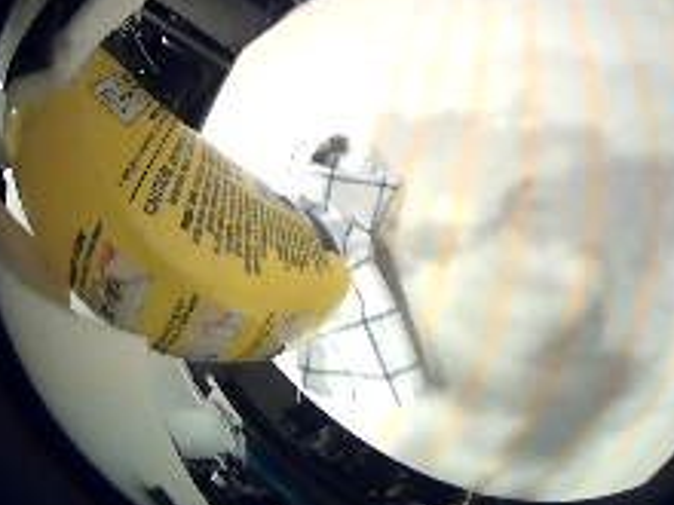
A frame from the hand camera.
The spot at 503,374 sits 174 mm from the camera.
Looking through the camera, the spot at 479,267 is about 193 mm away.
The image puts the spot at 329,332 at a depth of 242 mm.
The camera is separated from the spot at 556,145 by 136 mm.
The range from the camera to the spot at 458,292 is 206 mm.
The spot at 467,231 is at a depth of 200 mm.
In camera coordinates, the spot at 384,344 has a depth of 218 mm.
